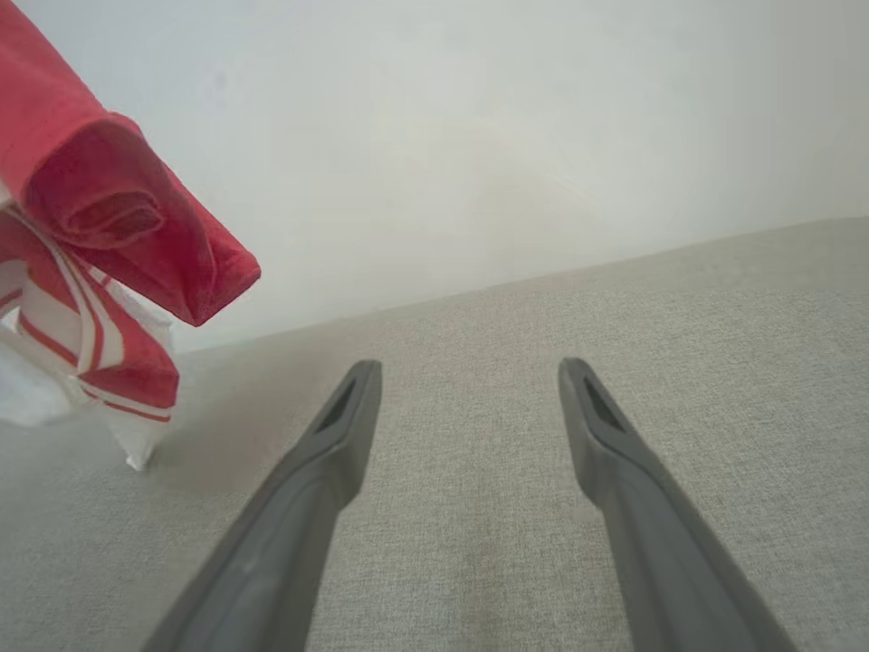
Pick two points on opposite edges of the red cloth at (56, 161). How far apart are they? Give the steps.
Real span ≈ 4.2 cm
Endpoints: (17, 197), (111, 113)
Span in the image = √((111 − 17)² + (197 − 113)²) = 126 px
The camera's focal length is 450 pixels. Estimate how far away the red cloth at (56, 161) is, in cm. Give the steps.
Depth = focal length × real span ÷ span in the image = 450 × 4.2 ÷ 126 = 15.0 cm
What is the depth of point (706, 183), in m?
0.504
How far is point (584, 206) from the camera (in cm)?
52.7
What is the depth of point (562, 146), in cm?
49.5
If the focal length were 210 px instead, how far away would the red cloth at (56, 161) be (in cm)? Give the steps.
Depth = focal length × real span ÷ span in the image = 210 × 4.2 ÷ 126 = 7.0 cm
